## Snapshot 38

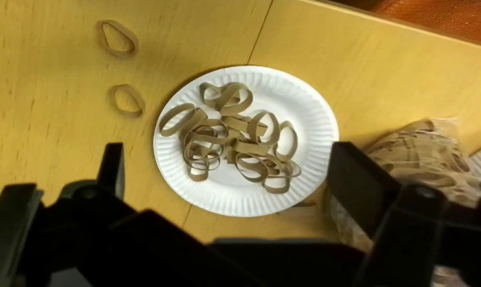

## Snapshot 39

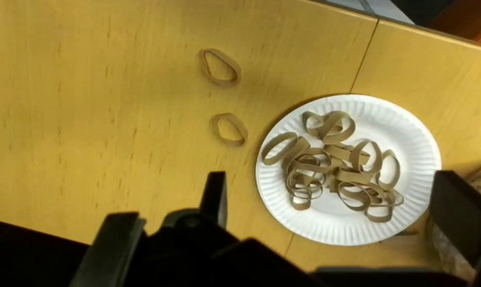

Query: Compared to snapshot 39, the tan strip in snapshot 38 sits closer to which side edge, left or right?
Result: left
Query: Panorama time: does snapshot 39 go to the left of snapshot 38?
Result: yes
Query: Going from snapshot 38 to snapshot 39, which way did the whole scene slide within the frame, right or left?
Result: right
